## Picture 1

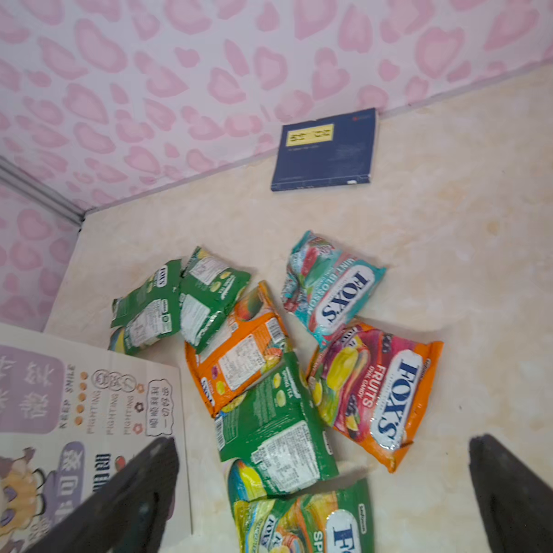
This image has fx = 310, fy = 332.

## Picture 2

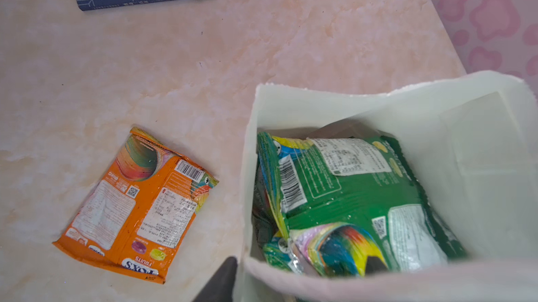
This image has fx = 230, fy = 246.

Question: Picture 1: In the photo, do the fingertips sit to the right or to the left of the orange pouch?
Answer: left

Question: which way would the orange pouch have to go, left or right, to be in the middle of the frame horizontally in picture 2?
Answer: right

